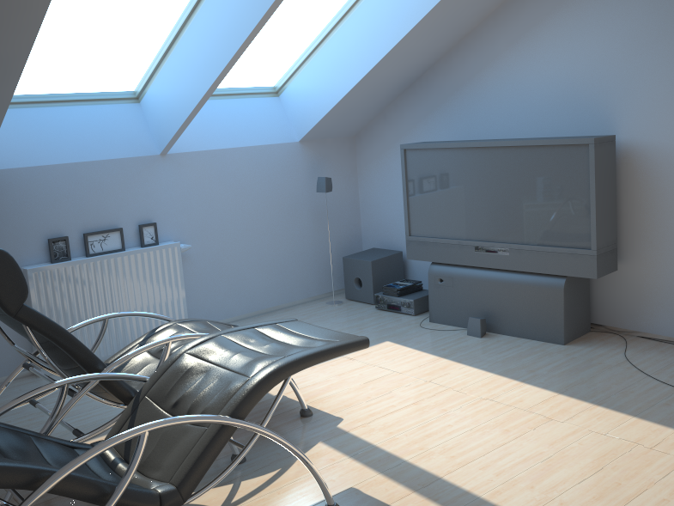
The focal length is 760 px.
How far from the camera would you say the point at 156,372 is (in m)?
3.53

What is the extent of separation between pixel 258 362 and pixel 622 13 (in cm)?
359

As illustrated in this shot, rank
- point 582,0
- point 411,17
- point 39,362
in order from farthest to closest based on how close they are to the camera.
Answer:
point 411,17, point 582,0, point 39,362

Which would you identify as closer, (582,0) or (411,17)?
(582,0)

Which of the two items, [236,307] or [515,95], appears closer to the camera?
[515,95]

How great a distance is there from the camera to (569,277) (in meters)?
5.33

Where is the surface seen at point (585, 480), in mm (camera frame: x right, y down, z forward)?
(1126, 1028, 3435)

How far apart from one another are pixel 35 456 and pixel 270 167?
4189 mm

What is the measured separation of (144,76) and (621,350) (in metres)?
4.12

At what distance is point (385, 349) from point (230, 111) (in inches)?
102

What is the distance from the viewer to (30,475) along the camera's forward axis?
8.31ft

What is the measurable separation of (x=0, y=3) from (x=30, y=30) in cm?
29

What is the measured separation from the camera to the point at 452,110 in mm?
6380

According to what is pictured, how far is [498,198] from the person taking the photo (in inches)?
220

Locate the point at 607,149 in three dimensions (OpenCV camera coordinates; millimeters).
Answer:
(1832, -698, 5097)

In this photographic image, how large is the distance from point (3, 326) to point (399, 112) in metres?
3.72

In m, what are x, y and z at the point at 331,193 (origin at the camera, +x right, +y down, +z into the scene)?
(-0.05, -0.57, 7.27)

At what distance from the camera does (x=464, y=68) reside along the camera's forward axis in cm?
621

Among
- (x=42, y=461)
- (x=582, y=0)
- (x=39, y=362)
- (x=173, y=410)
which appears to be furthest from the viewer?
(x=582, y=0)

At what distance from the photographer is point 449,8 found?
5.57 meters

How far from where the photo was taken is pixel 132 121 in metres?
6.12

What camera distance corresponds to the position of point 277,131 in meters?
6.89

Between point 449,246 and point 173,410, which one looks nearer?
point 173,410
